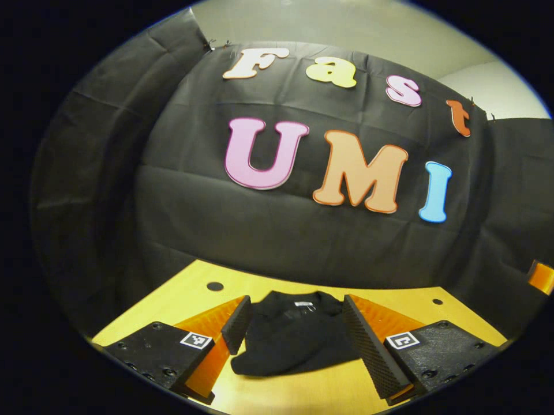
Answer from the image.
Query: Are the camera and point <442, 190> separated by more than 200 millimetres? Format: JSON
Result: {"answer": true}
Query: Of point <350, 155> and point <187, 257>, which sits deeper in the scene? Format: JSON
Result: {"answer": "point <187, 257>"}
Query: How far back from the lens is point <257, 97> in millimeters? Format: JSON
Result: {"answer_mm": 567}
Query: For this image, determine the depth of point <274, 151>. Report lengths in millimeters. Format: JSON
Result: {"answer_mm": 587}
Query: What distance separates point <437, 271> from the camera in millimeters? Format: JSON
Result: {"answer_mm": 633}
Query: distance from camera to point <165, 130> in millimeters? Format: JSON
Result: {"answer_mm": 580}
